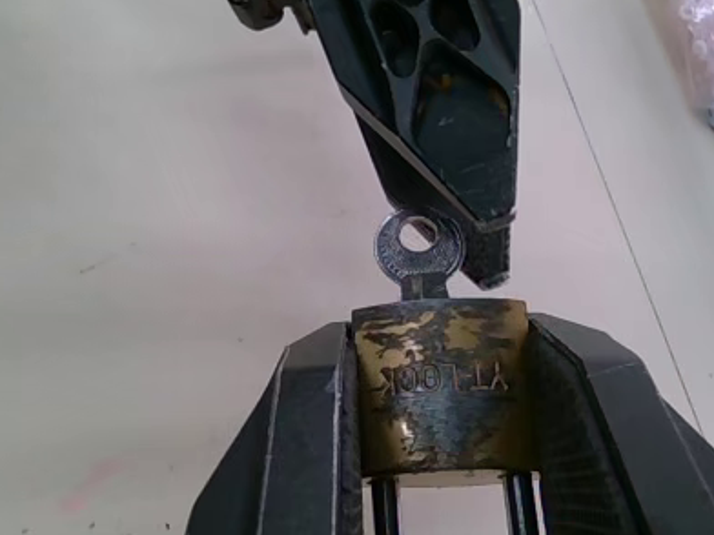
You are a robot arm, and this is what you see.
[request] Order the spot at pixel column 509, row 95 and the spot at pixel column 0, row 133 by distance to the camera: which is closest?
[reply] The spot at pixel column 509, row 95 is closer.
[request] At which pixel can you see a key, and how far away, in m? It may not be in the frame, in which case answer "None".
[reply] column 418, row 252, 0.107 m
[request] What is the distance between the camera and the brass padlock? It may not be in the frame, in which case answer "None".
[reply] About 0.093 m from the camera.
